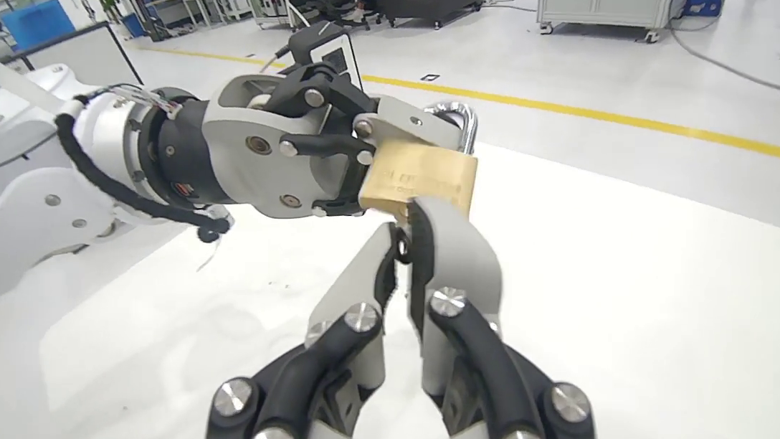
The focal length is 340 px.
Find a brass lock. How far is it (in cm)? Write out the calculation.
Location: (419, 181)
Edges: (372, 163), (477, 161)
Apparent size = √((477 − 372)² + (163 − 161)²) = 105 px
True size ≈ 4.6 cm
Depth = focal length × true size ÷ apparent size = 340 × 4.6 ÷ 105 = 14.9 cm
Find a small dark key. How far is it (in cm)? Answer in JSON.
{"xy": [397, 244], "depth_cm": 11.7}
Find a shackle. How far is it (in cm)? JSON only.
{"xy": [460, 119], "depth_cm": 17.1}
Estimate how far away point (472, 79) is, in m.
2.403
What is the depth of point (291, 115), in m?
0.154
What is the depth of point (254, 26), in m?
4.642
